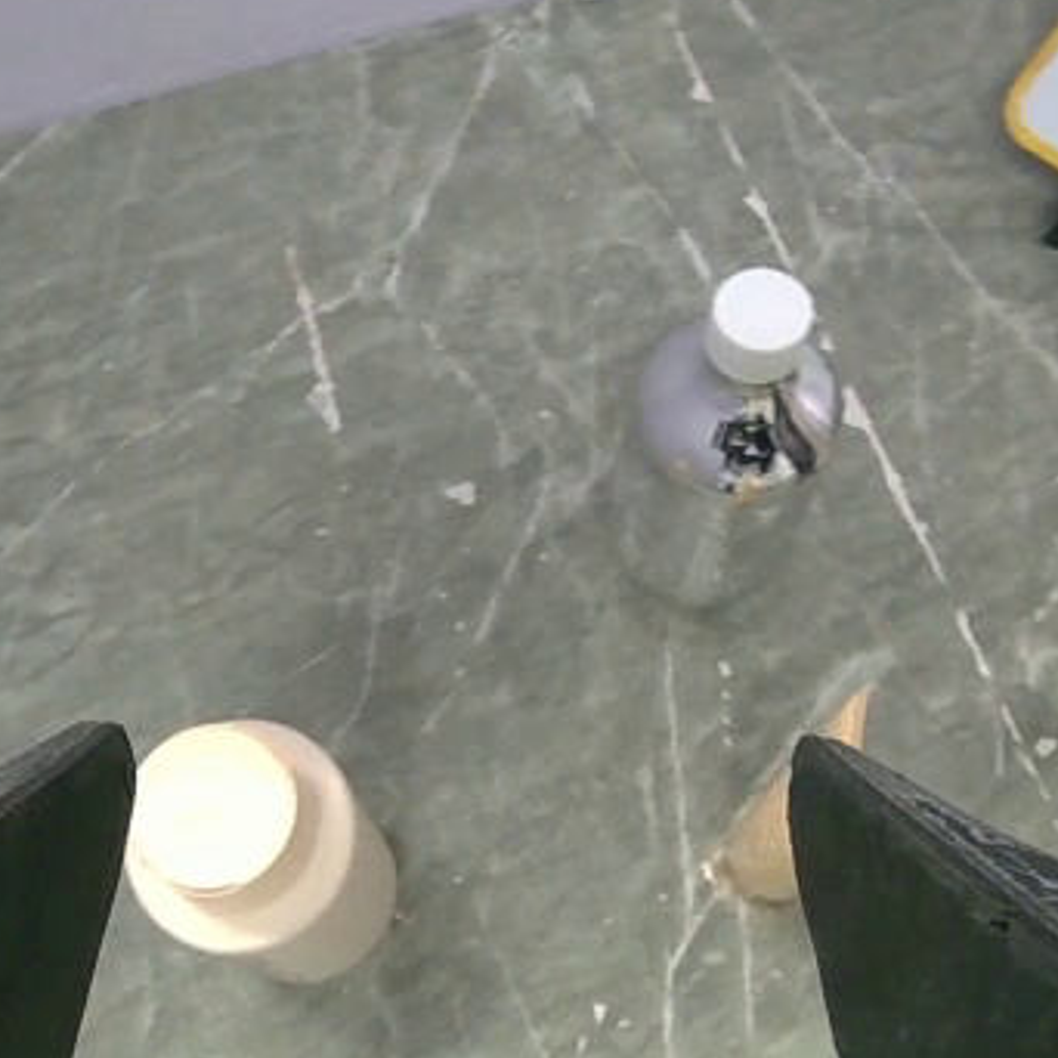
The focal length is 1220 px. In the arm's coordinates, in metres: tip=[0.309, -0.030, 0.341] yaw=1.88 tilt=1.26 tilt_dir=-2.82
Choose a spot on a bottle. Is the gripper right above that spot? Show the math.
Bottle: at (734, 425)
Where the gripper would land: (517, 994)
Error right in the picture ≈ 0.073 m
Error up in the picture ≈ 0.168 m
Picture right, in the arm's axes = (cos(yaw), sin(yaw)) = (cos(1.88), sin(1.88)) = (-0.304, 0.953)
Picture up, in the arm's axes = (-sin(yaw), cos(yaw)) = (-0.953, -0.304)
Move = error right · picture right + error up · picture up = 0.073 · (-0.304, 0.953) + 0.168 · (-0.953, -0.304) = (-0.182, 0.018) m
Goal = tip + move = (0.309, -0.030) + (-0.182, 0.018) = (0.127, -0.012) m
Length of the move = √((-0.182)² + 0.018²) = 0.183 m
Lined up (within 0.02 m)? 0.183 ≥ 0.02, so no
